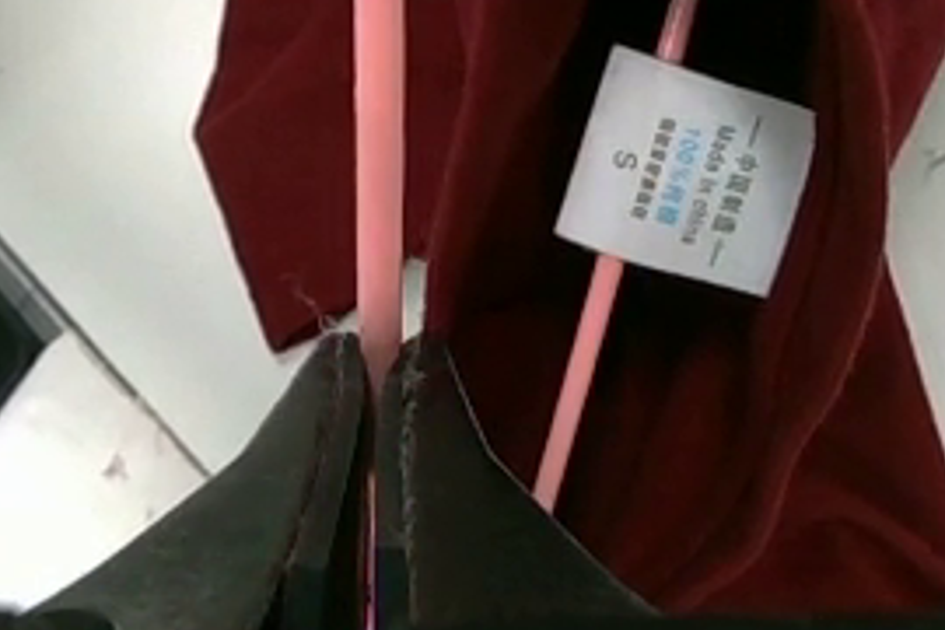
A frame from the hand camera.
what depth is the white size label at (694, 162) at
19.3 cm
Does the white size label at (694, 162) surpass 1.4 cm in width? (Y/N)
Y
